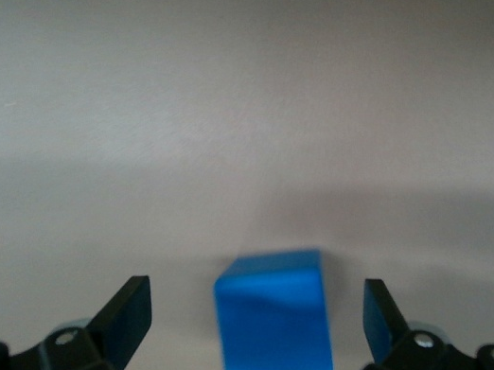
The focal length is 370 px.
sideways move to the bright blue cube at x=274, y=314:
0.6 cm right
